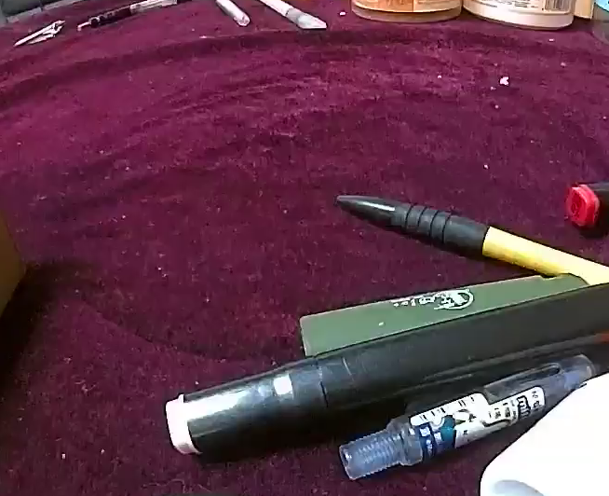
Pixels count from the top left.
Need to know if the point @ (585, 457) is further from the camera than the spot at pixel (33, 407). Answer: no
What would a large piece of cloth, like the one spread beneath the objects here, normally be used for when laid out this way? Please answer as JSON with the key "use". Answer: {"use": "covering and protecting a surface"}
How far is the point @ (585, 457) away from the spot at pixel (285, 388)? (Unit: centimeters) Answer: 6.3
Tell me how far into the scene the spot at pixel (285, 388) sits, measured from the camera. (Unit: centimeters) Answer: 11.9
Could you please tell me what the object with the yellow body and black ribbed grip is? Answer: A pen
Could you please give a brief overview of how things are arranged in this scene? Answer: Most of the view is taken up by a soft, dark red fabric with small specks on it. Several long, slim items are grouped at the lower right, while more slim items and a couple of round containers sit along the far edge. The middle and left of the fabric are mostly clear.
